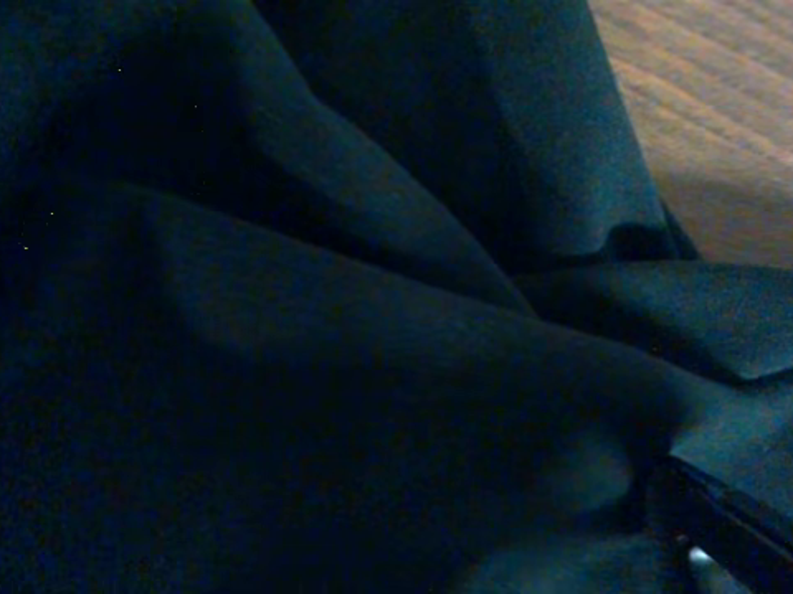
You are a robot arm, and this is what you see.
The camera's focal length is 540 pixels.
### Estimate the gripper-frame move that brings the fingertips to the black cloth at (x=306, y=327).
Left by 1.5 cm, up by 2.2 cm and forward by 2.0 cm

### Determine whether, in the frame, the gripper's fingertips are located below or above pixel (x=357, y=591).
Above

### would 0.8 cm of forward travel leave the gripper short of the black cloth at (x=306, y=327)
Yes

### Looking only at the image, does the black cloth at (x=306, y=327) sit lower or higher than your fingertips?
Higher

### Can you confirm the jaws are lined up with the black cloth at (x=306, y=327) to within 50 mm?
Yes

